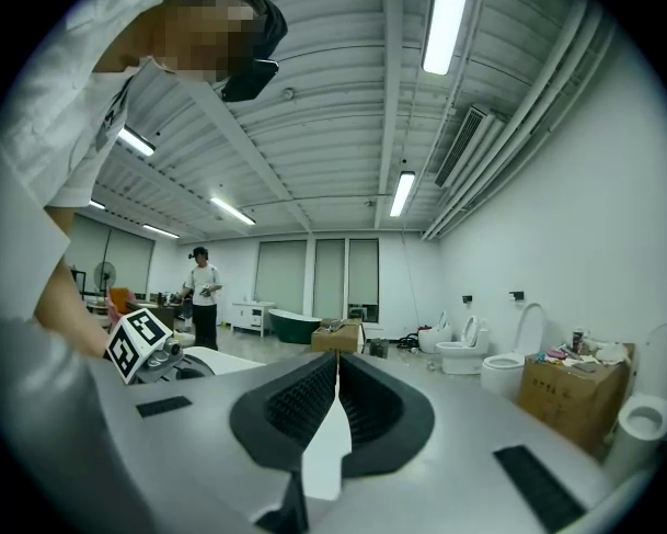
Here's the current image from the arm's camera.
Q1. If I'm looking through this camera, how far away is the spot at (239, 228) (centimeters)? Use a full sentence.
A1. Relative to the camera, the spot at (239, 228) sits at a depth of 405.9 centimeters.

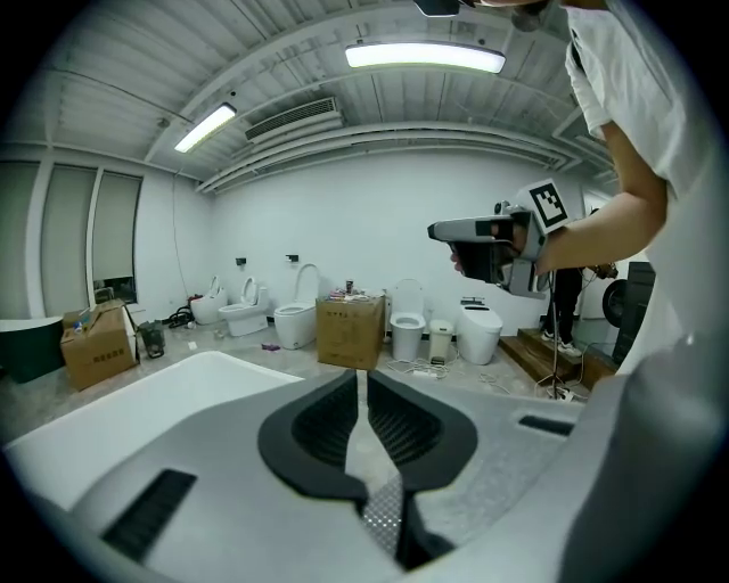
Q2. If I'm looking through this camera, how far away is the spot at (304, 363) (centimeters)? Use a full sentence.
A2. Relative to the camera, the spot at (304, 363) sits at a depth of 157.9 centimeters.

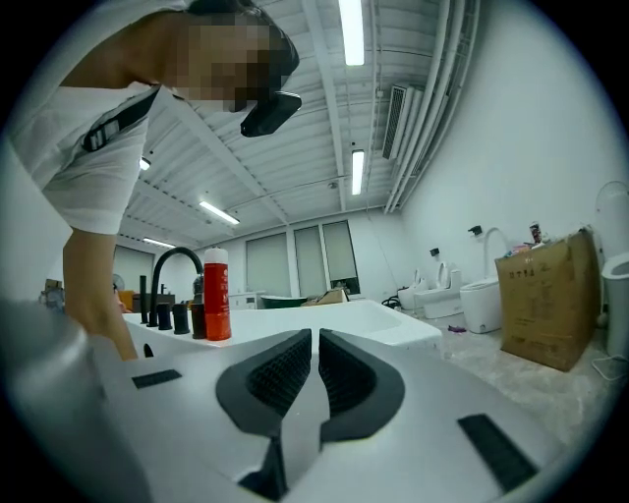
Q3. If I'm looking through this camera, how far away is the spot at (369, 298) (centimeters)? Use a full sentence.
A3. Relative to the camera, the spot at (369, 298) sits at a depth of 363.1 centimeters.

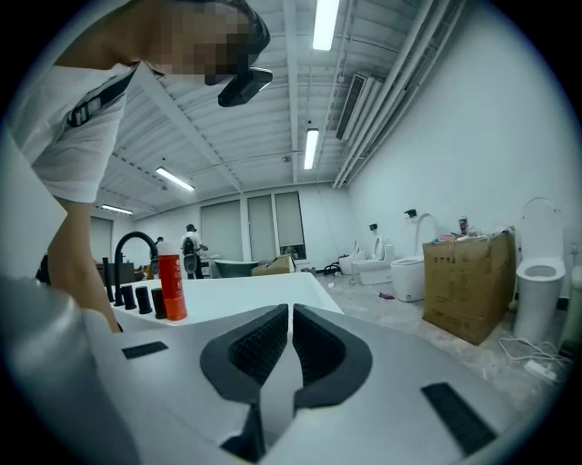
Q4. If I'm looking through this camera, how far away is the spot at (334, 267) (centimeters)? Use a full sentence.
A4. Relative to the camera, the spot at (334, 267) sits at a depth of 362.7 centimeters.

